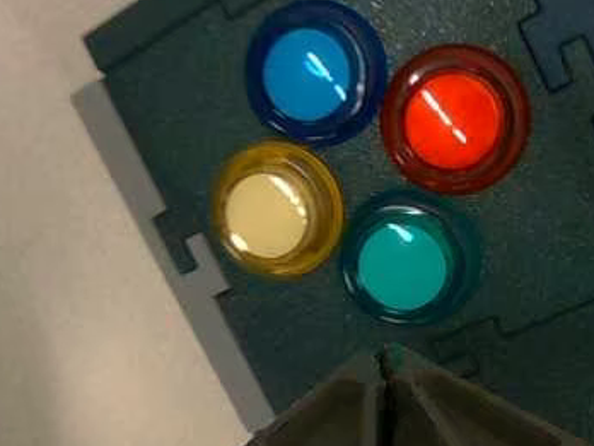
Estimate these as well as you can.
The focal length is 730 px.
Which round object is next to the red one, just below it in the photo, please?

The green one.

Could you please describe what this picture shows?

Four round, button-like objects in blue, red, yellow and green sit close together on a dark interlocking mat, with part of a gripper visible at the bottom edge.

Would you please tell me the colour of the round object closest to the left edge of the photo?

It is yellow, with a pale cream centre.

Range to the green button seen at (407, 262) (cm)?

Roughly 16.1 centimeters.

